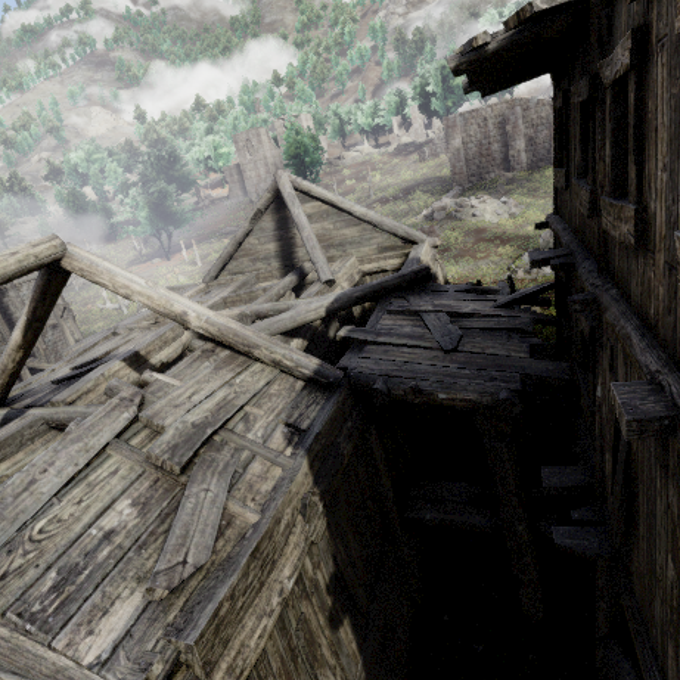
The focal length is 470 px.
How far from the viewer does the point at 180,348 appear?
13398 millimetres

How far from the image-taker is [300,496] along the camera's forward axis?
18.7 ft

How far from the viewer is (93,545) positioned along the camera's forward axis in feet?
14.5

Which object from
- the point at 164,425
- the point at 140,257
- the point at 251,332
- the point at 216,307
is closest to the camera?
the point at 164,425

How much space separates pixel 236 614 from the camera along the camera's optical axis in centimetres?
436

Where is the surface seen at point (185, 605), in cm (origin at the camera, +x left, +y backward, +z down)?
(138, -421, 235)

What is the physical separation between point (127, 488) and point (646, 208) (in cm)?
531

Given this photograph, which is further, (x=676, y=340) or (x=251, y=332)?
(x=251, y=332)

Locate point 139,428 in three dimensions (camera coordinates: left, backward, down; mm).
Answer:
(2440, -5733, 1066)

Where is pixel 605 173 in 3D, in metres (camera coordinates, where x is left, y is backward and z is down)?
(-2.62, -4.67, -1.66)

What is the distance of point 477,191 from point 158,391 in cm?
3573

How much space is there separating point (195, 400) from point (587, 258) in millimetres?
5288

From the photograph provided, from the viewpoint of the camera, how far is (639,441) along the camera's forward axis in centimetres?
387

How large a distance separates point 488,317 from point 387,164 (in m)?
67.2

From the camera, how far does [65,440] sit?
513cm

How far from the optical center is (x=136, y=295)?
25.0 feet

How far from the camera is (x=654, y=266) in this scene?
10.6ft

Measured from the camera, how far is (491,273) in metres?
25.3

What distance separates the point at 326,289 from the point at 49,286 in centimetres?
717

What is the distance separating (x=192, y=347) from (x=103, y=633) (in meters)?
4.49

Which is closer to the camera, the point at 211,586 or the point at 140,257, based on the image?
the point at 211,586

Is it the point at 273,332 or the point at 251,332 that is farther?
the point at 273,332

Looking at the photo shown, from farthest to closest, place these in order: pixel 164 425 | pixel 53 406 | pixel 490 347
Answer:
pixel 53 406 > pixel 490 347 > pixel 164 425
